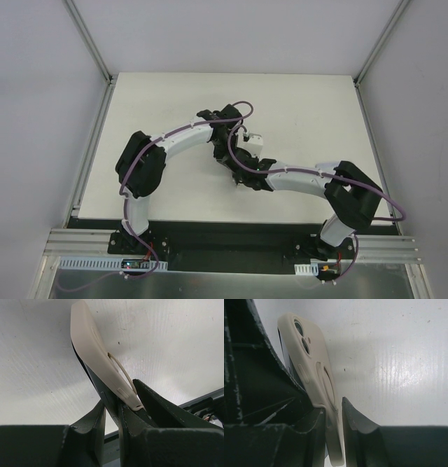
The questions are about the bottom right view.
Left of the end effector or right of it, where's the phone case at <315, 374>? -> left
